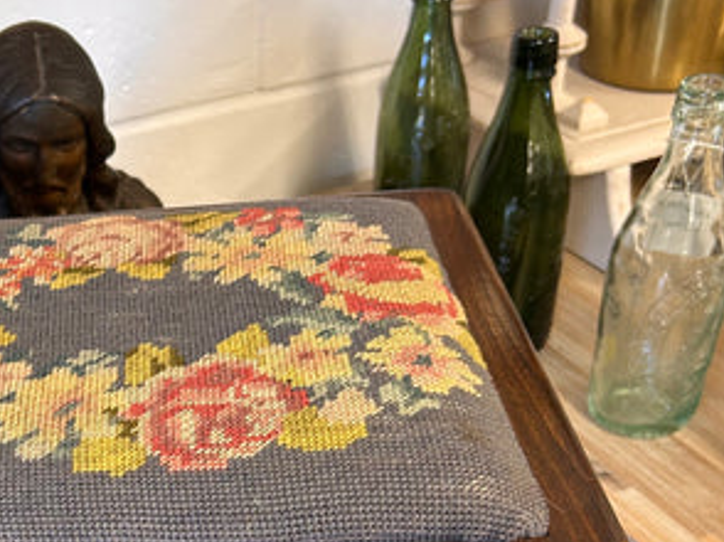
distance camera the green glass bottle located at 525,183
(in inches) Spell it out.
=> Forty-four inches
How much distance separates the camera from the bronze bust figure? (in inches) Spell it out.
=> Thirty-eight inches
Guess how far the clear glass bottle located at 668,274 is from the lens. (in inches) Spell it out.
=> Forty-one inches
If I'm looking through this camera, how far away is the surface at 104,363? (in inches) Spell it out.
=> Twenty-nine inches
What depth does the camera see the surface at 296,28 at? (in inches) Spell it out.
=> Forty-seven inches
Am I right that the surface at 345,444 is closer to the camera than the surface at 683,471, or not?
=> Yes
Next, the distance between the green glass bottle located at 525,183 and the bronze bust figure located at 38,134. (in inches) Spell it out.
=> Thirteen inches
